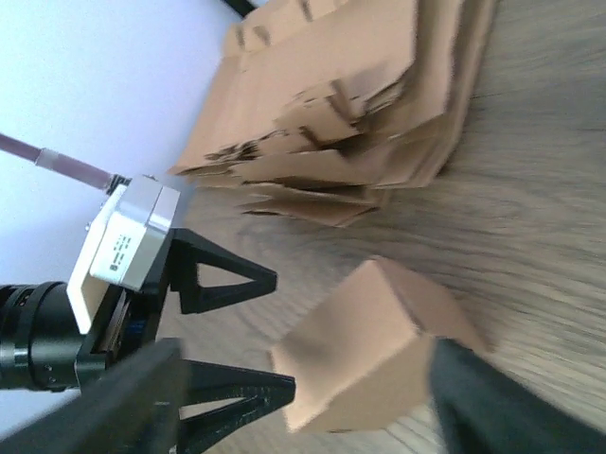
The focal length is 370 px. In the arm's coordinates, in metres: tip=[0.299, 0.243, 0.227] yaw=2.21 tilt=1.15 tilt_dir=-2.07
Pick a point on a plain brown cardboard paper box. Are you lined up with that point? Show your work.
Plain brown cardboard paper box: at (356, 357)
Where the gripper would land, going straight down: (539, 411)
Offset right in the image ≈ -0.061 m
Offset up in the image ≈ 0.025 m
Image right, in the arm's axes = (cos(yaw), sin(yaw)) = (cos(2.21), sin(2.21)) = (-0.597, 0.803)
Image up, in the arm's axes = (-sin(yaw), cos(yaw)) = (-0.803, -0.597)
Move = offset right × image right + offset up × image up = -0.061 × (-0.597, 0.803) + 0.025 × (-0.803, -0.597) = (0.016, -0.064) m
Target = tip + move = (0.299, 0.243) + (0.016, -0.064) = (0.315, 0.179) m
Length of the move = √(0.016² + (-0.064)²) = 0.066 m
Lined up (within 0.02 m)? 0.066 ≥ 0.02, so no
